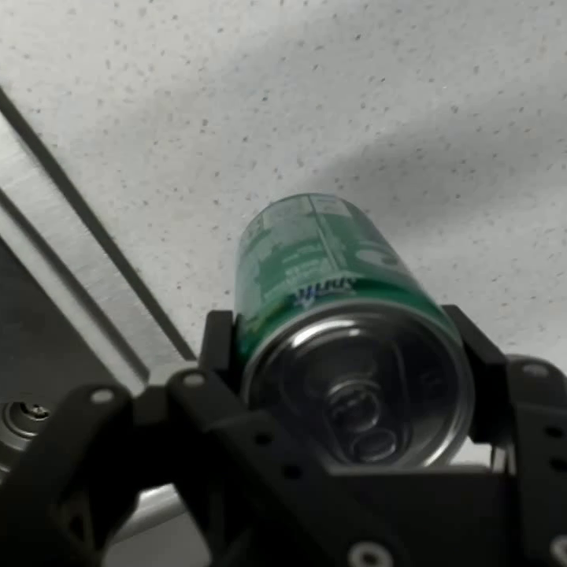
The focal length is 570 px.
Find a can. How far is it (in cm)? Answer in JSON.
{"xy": [349, 343], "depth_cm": 13.4}
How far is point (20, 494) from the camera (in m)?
0.089
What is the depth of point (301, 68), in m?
0.273
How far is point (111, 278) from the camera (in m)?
0.312
